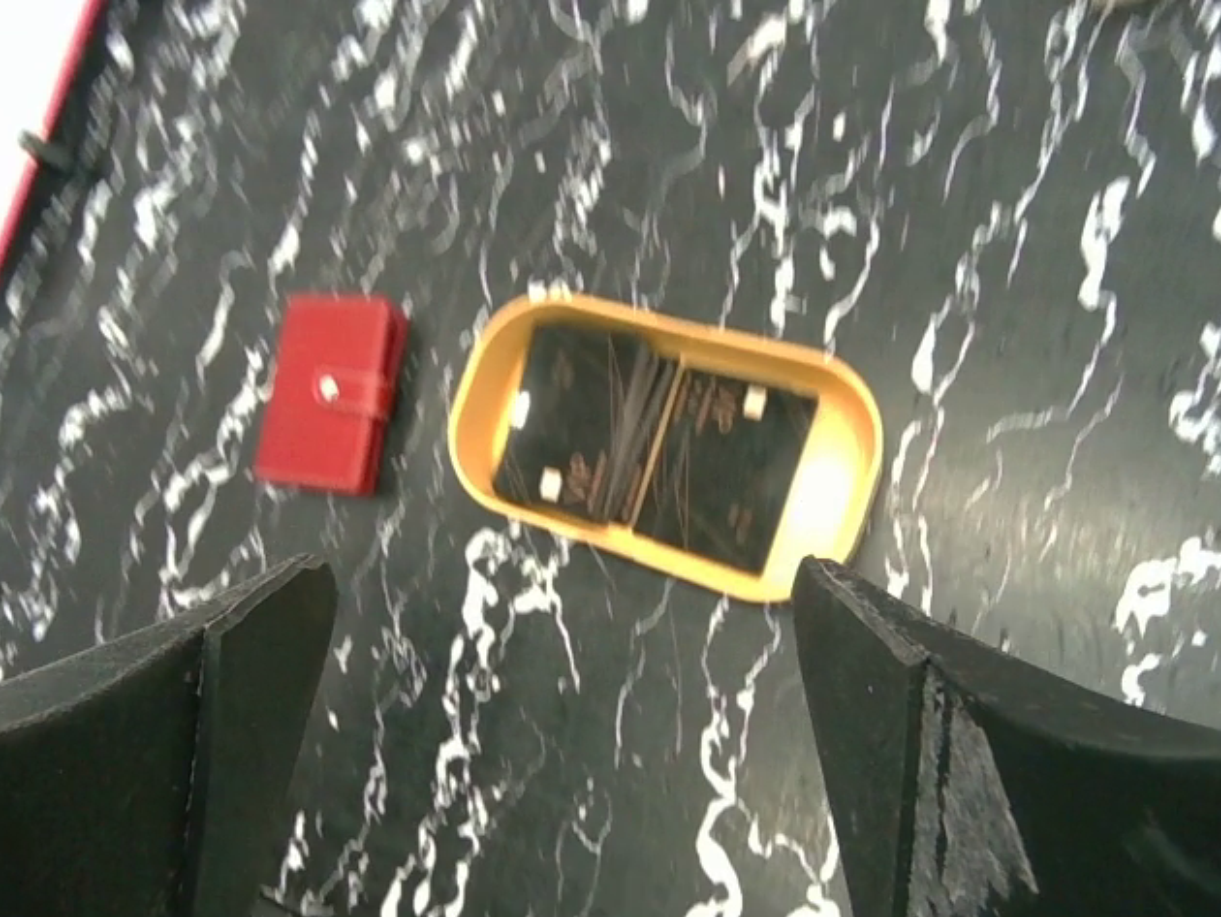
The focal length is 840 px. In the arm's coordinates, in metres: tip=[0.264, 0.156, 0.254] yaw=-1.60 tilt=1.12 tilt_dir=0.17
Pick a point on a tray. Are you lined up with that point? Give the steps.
Tray: pixel (725, 466)
Going straight down, the gripper lands at: (789, 618)
Offset right in the image ≈ -0.023 m
Offset up in the image ≈ 0.068 m
Image right, in the arm's axes = (cos(yaw), sin(yaw)) = (cos(-1.60), sin(-1.60)) = (-0.029, -1.000)
Image up, in the arm's axes = (-sin(yaw), cos(yaw)) = (1.000, -0.029)
Move = offset right × image right + offset up × image up = -0.023 × (-0.029, -1.000) + 0.068 × (1.000, -0.029) = (0.069, 0.021) m
Goal = tip + move = (0.264, 0.156) + (0.069, 0.021) = (0.333, 0.177) m
Length of the move = √(0.069² + 0.021²) = 0.072 m
Lined up (within 0.02 m)? 0.072 ≥ 0.02, so no
